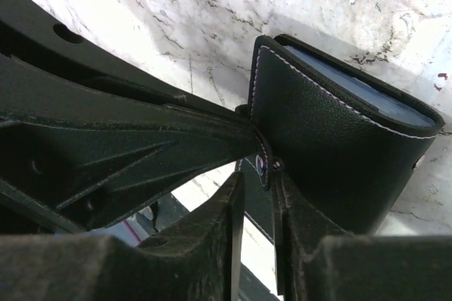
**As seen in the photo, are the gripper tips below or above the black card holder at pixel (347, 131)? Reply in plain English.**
In the photo, the gripper tips are below the black card holder at pixel (347, 131).

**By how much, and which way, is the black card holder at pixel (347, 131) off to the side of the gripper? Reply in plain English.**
Just about 3.1cm to the right.

